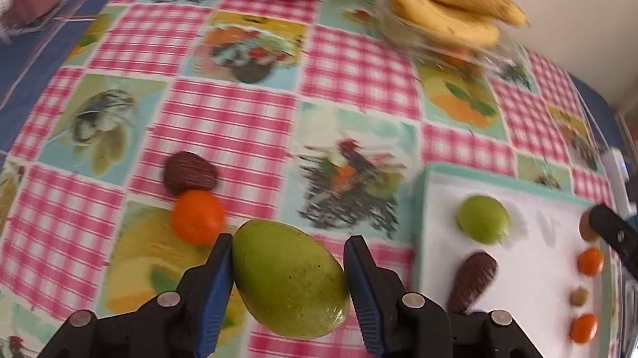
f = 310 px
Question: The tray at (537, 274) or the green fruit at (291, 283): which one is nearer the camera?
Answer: The green fruit

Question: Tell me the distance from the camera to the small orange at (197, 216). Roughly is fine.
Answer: Around 19 cm

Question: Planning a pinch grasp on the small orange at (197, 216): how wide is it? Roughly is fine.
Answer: Around 4 cm

